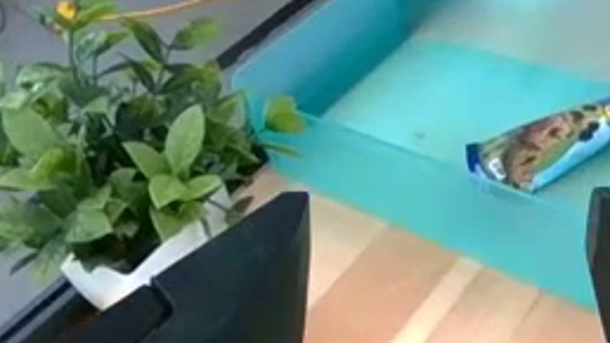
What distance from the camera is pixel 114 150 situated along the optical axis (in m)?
0.327

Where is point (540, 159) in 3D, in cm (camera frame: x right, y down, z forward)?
(12.9, -0.7, 41.4)

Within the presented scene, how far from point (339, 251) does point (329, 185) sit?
0.136 ft

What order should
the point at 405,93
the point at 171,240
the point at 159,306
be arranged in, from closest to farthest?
the point at 159,306 → the point at 171,240 → the point at 405,93

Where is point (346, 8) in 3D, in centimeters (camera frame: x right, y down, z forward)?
(2.8, -11.1, 51.4)

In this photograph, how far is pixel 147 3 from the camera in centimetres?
268.6

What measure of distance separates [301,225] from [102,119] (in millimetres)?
246

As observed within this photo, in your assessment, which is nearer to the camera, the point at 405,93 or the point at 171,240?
the point at 171,240

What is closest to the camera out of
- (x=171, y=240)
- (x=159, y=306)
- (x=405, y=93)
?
(x=159, y=306)

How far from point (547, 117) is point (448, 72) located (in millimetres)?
114

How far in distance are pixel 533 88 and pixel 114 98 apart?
11.00 inches

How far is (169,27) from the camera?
2509 millimetres

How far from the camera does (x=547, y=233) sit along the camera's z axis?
0.346m

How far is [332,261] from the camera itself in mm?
421

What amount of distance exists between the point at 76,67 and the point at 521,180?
0.776 feet

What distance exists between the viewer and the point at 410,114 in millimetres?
498

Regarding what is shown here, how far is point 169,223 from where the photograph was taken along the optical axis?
335 mm

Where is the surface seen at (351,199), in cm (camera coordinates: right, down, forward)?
(2.7, 1.6, 44.5)

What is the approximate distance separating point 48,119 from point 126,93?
3.8cm

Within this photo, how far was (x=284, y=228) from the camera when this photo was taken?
94 millimetres

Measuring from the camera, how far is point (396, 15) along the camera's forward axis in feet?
1.810
